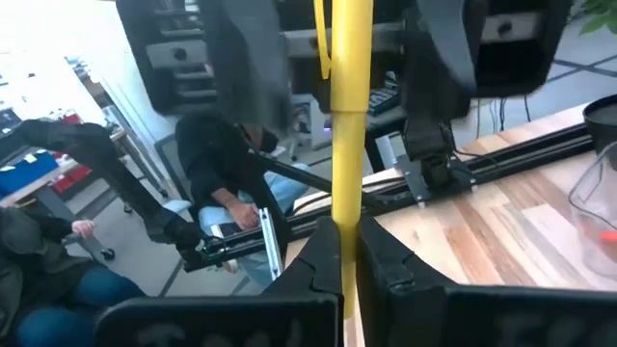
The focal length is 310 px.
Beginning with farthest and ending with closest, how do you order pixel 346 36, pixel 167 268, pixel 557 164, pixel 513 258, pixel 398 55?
pixel 167 268 > pixel 557 164 > pixel 513 258 > pixel 398 55 > pixel 346 36

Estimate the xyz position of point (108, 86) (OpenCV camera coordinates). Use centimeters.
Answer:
(-231.4, -102.8, 357.9)

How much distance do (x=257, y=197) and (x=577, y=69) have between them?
334.8cm

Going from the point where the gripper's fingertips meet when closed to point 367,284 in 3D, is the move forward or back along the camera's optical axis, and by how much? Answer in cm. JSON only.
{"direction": "back", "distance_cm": 2.9}

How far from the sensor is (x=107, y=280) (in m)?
1.524

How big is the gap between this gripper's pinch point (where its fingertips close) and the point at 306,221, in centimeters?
64.8

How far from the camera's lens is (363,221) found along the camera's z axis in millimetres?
100

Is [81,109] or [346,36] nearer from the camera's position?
[346,36]

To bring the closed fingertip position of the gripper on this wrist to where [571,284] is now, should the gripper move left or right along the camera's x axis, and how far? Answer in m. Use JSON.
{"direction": "right", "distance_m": 0.329}

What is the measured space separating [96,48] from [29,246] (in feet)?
9.233

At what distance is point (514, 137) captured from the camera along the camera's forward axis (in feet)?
2.371

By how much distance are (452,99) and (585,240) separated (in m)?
0.518

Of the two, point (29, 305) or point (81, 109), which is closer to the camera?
point (29, 305)

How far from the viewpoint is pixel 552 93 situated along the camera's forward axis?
254.3 centimetres

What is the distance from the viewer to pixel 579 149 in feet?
1.950

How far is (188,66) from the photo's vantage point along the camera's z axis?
144 millimetres

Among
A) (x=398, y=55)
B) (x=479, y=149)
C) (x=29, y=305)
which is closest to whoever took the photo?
(x=398, y=55)

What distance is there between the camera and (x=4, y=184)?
257.9 centimetres

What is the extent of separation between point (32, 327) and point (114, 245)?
2.136 metres

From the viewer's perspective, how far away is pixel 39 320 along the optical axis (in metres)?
1.327

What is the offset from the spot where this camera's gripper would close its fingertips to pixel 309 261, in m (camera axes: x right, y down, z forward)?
(-0.010, 0.001, -0.037)

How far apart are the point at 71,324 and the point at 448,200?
1.637m

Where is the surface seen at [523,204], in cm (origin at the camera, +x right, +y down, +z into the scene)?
(37.7, 5.2, 54.6)

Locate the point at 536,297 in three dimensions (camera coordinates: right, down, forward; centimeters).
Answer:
(2.6, 1.4, 3.5)

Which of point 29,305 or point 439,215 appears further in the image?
point 29,305

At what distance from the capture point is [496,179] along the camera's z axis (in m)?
0.629

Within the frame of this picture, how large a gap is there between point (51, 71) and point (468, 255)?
450.3 centimetres
